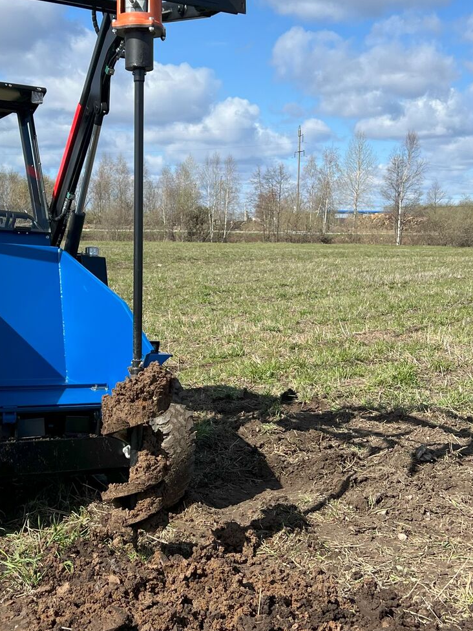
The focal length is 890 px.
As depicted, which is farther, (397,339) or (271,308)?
(271,308)

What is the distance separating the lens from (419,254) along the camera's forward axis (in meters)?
44.0

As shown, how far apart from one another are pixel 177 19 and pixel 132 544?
118 inches

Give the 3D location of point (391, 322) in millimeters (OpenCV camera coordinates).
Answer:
(2431, 116, 14194)

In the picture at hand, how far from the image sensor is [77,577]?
428 centimetres

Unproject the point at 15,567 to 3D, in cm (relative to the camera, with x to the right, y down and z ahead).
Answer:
(-114, 130, 448)

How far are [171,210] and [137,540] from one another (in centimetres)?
6634

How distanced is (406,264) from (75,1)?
27.4 m

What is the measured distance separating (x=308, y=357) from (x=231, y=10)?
609 cm

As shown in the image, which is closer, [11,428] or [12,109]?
[11,428]

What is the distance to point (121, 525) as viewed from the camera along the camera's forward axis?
4.50 meters

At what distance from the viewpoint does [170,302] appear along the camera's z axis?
17713 millimetres

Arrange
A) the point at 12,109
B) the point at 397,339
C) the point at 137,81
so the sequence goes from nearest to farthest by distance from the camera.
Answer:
1. the point at 137,81
2. the point at 12,109
3. the point at 397,339

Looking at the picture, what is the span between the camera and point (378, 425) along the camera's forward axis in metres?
7.59

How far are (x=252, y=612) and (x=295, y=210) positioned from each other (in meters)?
75.1

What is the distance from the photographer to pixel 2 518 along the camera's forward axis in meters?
5.24

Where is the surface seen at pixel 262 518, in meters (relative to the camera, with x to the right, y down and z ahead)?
(0.15, 1.22, 5.31)

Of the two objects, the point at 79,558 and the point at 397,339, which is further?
the point at 397,339

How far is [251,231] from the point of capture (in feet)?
234

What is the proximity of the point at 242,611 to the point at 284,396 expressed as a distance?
4.49 m

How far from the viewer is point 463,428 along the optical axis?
754 centimetres

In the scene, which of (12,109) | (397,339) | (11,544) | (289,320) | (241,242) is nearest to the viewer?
(11,544)

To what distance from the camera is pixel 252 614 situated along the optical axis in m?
3.98
